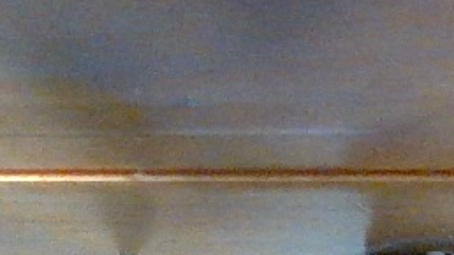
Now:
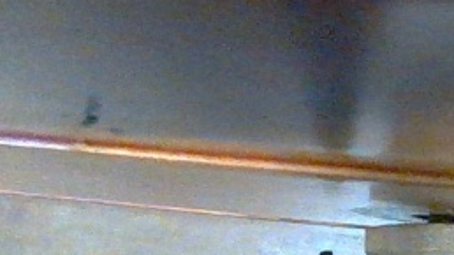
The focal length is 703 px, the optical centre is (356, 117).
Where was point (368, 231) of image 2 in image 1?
moved
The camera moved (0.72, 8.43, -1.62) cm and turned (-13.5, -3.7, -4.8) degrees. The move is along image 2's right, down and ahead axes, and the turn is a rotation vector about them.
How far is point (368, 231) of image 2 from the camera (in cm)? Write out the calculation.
Same point in image 1: it moved, so can't triangulate
Depth ≈ 8.5 cm
